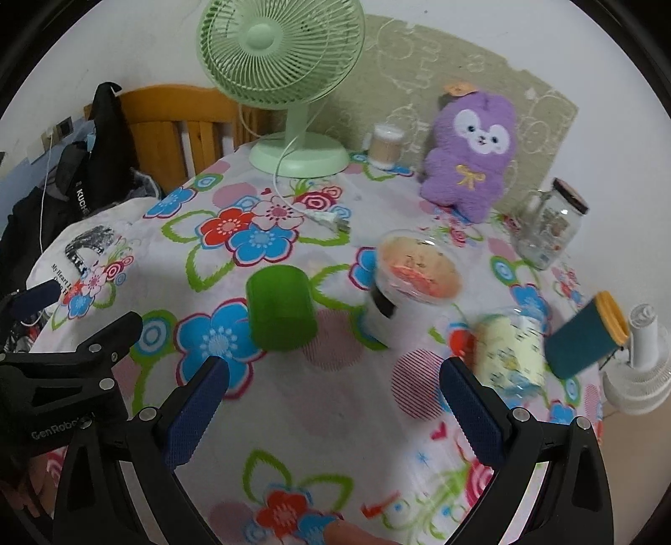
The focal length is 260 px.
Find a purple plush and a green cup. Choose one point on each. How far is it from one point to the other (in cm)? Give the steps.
Purple plush: at (474, 129), depth ≈ 28.4 cm
Green cup: at (283, 322), depth ≈ 16.7 cm
Gap across the image ≈ 34.6 cm
Depth gap = 28.4 − 16.7 = 11.7 cm
Distance = √(gap across the image² + depth gap²) = √(34.6² + 11.7²) = 36.5 cm
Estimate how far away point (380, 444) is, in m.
0.163
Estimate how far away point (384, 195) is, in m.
0.364
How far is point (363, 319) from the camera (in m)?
0.225
